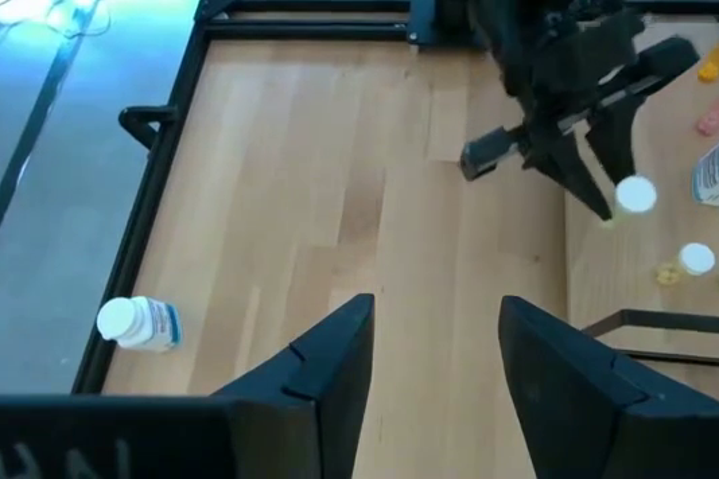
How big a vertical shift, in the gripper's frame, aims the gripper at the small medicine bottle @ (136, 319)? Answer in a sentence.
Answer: In the end effector frame, the vertical misalignment between the approach axis and the small medicine bottle @ (136, 319) is 16.3 centimeters down.
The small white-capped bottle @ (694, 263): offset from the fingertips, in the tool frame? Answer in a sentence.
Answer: The hand-frame displacement from the fingertips to the small white-capped bottle @ (694, 263) is 24.2 centimeters to the right, 8.9 centimeters down and 24.6 centimeters forward.
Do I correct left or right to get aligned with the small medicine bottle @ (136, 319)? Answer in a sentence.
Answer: The small medicine bottle @ (136, 319) is positioned to the gripper's left.
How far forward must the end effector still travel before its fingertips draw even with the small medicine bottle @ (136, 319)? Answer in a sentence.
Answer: The gripper's remaining advance to be level with the small medicine bottle @ (136, 319) is 27.6 centimeters.
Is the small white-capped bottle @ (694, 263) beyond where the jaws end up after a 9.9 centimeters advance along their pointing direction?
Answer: yes
